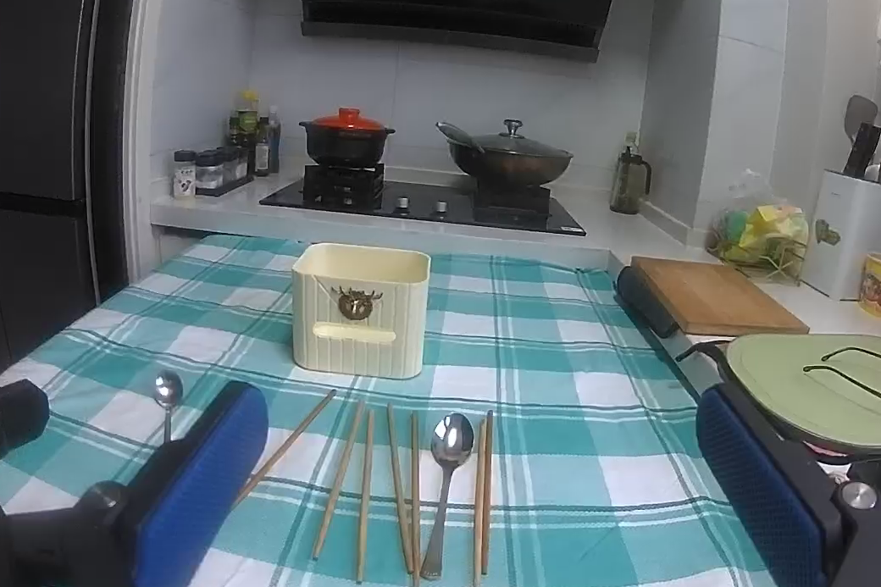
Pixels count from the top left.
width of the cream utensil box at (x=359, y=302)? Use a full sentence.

Side to side, the width of the cream utensil box at (x=359, y=302) is about 151 mm.

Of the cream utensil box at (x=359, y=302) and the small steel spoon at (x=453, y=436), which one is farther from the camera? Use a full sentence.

Comparing the cream utensil box at (x=359, y=302) and the small steel spoon at (x=453, y=436), the more distant object is the cream utensil box.

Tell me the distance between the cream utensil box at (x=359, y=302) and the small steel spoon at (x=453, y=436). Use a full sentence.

The vector from the cream utensil box at (x=359, y=302) to the small steel spoon at (x=453, y=436) has a length of 183 mm.

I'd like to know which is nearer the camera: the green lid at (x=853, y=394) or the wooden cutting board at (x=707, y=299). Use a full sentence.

Between the green lid at (x=853, y=394) and the wooden cutting board at (x=707, y=299), the one closer to the camera is the green lid.

